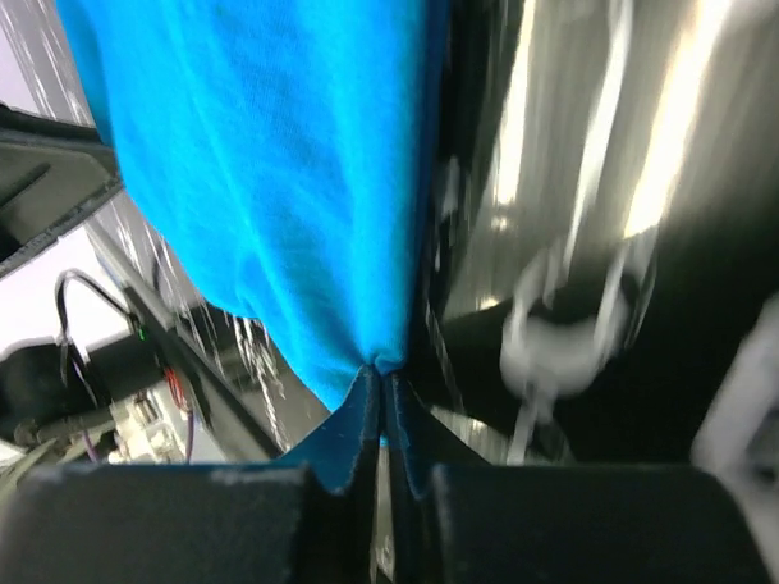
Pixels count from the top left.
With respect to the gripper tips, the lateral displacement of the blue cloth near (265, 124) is 29 mm to the left.
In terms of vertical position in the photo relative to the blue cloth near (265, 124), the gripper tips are further down.
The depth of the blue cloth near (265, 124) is 123 mm.
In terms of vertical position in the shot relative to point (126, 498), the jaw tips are further up.
